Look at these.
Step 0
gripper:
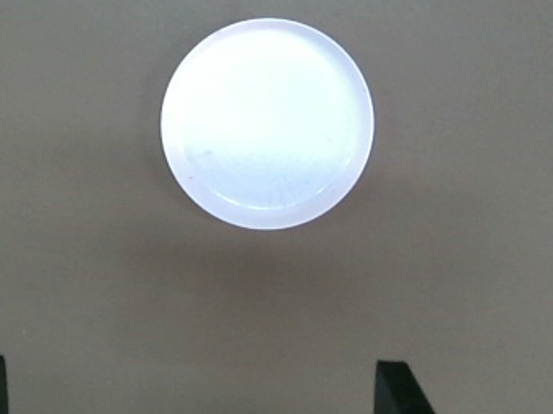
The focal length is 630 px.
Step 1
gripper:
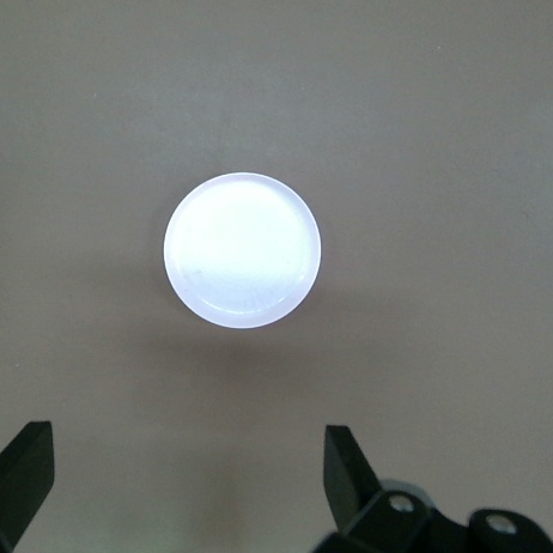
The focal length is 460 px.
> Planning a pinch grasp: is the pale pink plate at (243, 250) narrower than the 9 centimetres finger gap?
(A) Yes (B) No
B
